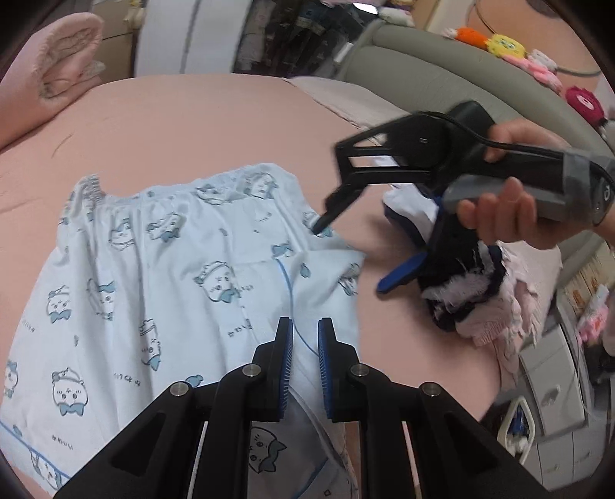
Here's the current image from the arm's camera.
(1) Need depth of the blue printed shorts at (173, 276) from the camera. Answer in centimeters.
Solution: about 15.7cm
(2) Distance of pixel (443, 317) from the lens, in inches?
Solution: about 7.9in
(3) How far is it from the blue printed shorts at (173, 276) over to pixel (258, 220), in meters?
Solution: about 0.088m
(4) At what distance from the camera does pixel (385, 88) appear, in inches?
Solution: about 32.0in
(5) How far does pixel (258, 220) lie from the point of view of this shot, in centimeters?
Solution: about 20.5cm
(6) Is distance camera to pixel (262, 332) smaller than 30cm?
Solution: yep
